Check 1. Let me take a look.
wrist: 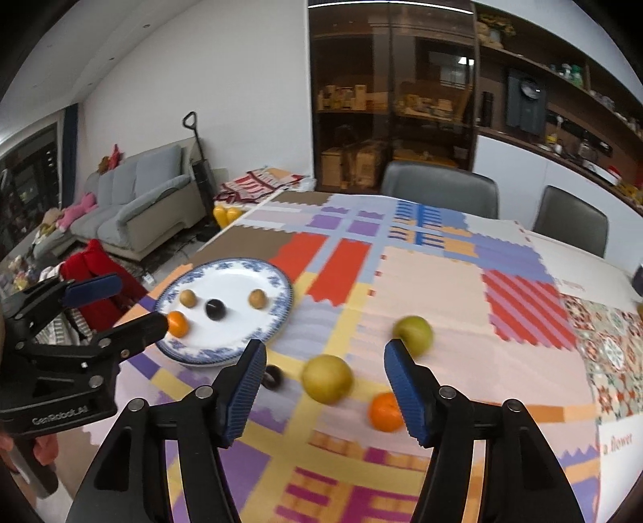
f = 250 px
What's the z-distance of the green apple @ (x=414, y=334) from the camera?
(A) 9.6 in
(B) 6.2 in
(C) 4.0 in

(A)

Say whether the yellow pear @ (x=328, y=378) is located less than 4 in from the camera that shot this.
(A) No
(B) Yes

(A)

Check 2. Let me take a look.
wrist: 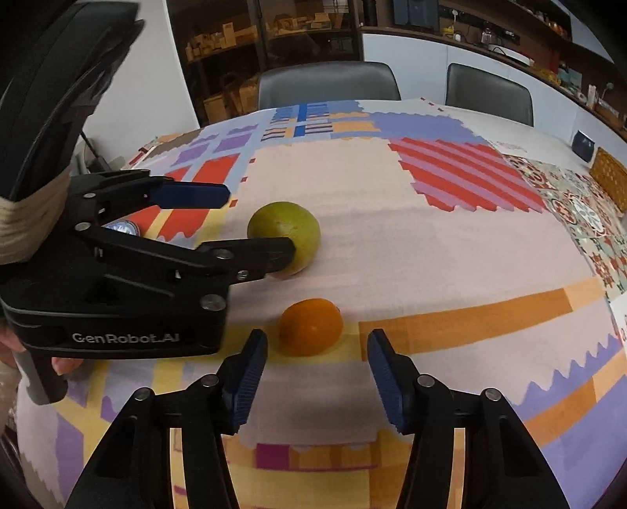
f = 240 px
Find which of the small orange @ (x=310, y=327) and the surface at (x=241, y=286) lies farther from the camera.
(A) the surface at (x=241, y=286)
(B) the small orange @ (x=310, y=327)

(A)

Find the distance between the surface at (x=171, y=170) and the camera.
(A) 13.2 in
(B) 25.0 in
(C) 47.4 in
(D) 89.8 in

(A)

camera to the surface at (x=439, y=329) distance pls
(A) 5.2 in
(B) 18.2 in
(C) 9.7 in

(A)

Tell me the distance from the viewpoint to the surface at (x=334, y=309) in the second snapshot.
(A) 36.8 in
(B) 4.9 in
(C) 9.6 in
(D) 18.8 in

(B)

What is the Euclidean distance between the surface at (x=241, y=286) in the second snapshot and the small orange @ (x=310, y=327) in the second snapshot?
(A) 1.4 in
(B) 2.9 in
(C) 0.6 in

(B)

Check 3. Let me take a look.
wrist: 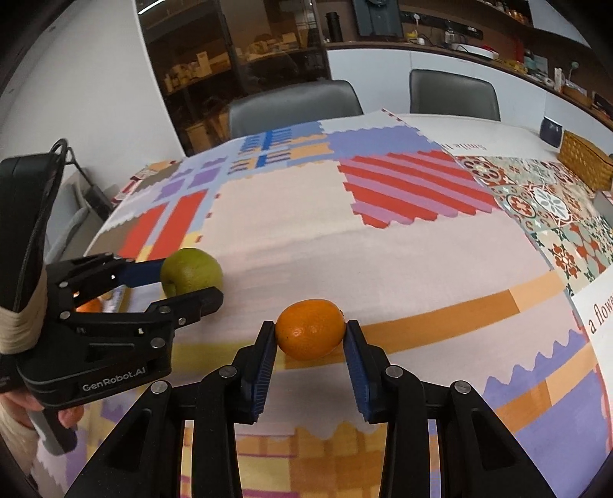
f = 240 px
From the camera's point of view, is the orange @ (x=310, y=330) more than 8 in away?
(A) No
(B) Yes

(A)

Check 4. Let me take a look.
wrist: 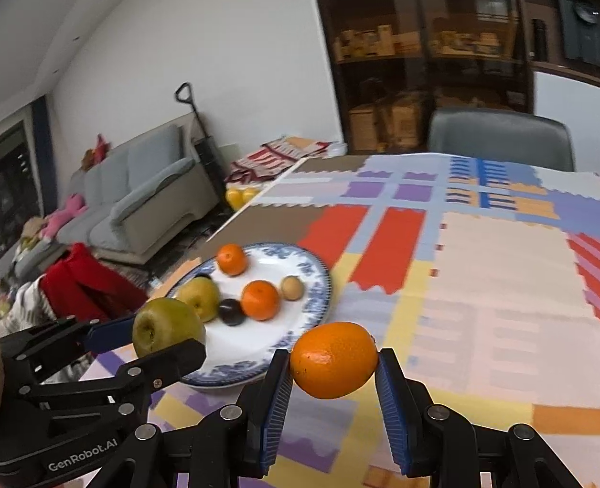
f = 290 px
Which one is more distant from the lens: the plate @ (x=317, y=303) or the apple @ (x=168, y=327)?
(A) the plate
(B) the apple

(A)

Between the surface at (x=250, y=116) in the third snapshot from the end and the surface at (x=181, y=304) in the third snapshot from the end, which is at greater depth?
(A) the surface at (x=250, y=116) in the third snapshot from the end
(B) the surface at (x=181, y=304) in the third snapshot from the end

(A)

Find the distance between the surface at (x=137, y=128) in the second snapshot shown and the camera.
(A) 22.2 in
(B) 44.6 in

(B)

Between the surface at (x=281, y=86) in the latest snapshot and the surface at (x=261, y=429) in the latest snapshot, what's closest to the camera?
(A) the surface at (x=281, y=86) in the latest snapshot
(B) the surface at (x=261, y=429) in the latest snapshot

(B)

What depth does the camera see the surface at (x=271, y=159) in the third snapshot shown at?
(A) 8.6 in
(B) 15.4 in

(B)

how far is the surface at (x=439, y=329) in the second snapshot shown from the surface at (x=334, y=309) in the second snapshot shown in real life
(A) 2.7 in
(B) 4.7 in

(A)

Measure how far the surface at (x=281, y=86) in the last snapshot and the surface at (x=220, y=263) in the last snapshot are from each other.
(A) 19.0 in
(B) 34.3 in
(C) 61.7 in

(C)

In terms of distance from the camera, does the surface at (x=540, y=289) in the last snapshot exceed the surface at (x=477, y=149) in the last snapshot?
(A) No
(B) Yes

(A)

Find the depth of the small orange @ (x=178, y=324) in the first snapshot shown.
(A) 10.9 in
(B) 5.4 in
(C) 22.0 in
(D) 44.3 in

(A)

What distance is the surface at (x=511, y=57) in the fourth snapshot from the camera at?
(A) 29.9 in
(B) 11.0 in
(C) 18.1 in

(A)

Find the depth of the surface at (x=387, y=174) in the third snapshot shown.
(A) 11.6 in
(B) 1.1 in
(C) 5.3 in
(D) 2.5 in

(A)

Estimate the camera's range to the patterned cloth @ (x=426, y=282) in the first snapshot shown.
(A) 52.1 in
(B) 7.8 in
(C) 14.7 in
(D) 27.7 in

(C)

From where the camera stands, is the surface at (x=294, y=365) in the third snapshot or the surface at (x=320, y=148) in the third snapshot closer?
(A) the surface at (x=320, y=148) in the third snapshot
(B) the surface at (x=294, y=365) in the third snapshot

(B)

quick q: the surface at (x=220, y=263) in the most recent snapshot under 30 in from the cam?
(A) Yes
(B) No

(A)

